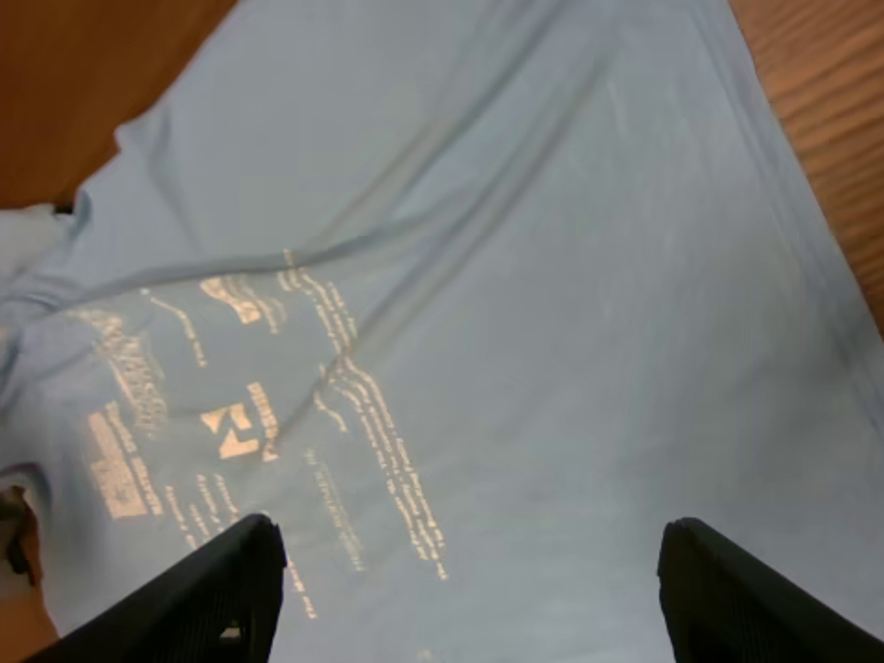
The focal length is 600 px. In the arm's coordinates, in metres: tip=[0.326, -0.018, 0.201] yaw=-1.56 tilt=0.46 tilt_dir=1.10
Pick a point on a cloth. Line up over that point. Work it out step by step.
Cloth: at (435, 310)
Going straight down, the gripper lands at: (651, 314)
Offset right in the picture: about -0.116 m
Offset up in the picture: about -0.008 m
Picture right, in the arm's axes = (cos(yaw), sin(yaw)) = (cos(-1.56), sin(-1.56)) = (0.011, -1.000)
Picture up, in the arm's axes = (-sin(yaw), cos(yaw)) = (1.000, 0.011)
Move = offset right * picture right + offset up * picture up = -0.116 * (0.011, -1.000) + (-0.008) * (1.000, 0.011) = (-0.009, 0.116) m
Target = tip + move = (0.326, -0.018) + (-0.009, 0.116) = (0.317, 0.098) m
Distance to move = sqrt((-0.009)^2 + 0.116^2) = 0.116 m
Lined up to begin with (within 0.02 m)? 0.116 >= 0.02, so no
